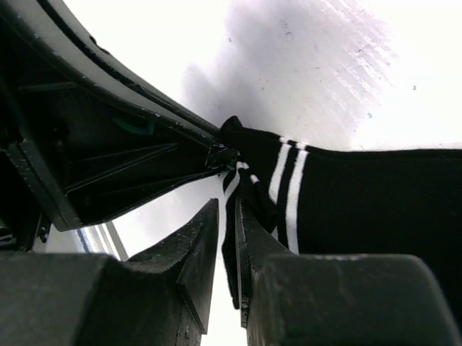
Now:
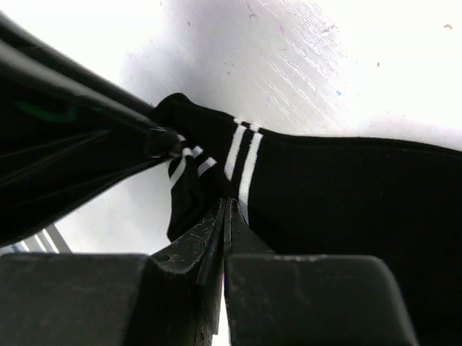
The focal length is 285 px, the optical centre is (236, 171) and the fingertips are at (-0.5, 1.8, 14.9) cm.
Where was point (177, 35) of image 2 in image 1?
[219, 51]
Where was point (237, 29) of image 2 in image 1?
[273, 46]
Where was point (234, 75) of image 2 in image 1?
[268, 91]
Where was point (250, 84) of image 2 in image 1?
[283, 101]
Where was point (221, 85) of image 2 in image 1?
[256, 100]
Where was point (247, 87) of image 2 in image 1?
[280, 104]
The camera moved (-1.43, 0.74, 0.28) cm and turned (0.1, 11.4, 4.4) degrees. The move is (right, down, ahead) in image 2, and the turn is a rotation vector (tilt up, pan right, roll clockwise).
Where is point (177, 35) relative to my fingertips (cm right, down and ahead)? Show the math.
Same point in image 1: (219, 51)
Lens distortion: small
Without the rotation = (219, 51) rotated by (-0.1, -11.4, -4.4) degrees = (151, 51)
Parallax in x = 151 - 177 = -26 px
Pixels from centre = 151 - 236 = -85 px
Depth = (focal length * move right - pixels from centre * move ahead) / parallax = (285 * (-1.43) - (-85) * 0.28) / (-26) = (-407.55 - (-23.8)) / (-26) = -383.75 / (-26) = 14.8 cm
Right of the camera = (x - centre x) * depth / focal length = (177 - 236) * 14.8 / 285 = -3.1 cm
Down from the camera = (y - centre y) * depth / focal length = (35 - 171) * 14.8 / 285 = -7.1 cm
Offset = (right, down, depth) - fingertips = (-3.1, -7.1, 14.8) - (-0.5, 1.8, 14.9) = (-2.6, -8.9, -0.1) cm
Would closing now pinch that exact spot? no
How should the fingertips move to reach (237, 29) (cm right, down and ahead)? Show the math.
Same point in image 1: (273, 46)
Lens distortion: small
Without the rotation = (273, 46) rotated by (-0.1, -11.4, -4.4) degrees = (206, 47)
Parallax in x = 206 - 237 = -31 px
Pixels from centre = 206 - 236 = -30 px
Depth = (focal length * move right - pixels from centre * move ahead) / parallax = (285 * (-1.43) - (-30) * 0.28) / (-31) = (-407.55 - (-8.4)) / (-31) = -399.15 / (-31) = 12.9 cm
Right of the camera = (x - centre x) * depth / focal length = (237 - 236) * 12.9 / 285 = 0.0 cm
Down from the camera = (y - centre y) * depth / focal length = (29 - 171) * 12.9 / 285 = -6.4 cm
Offset = (right, down, depth) - fingertips = (0.0, -6.4, 12.9) - (-0.5, 1.8, 14.9) = (0.5, -8.2, -2.0) cm
Would closing now pinch that exact spot? no
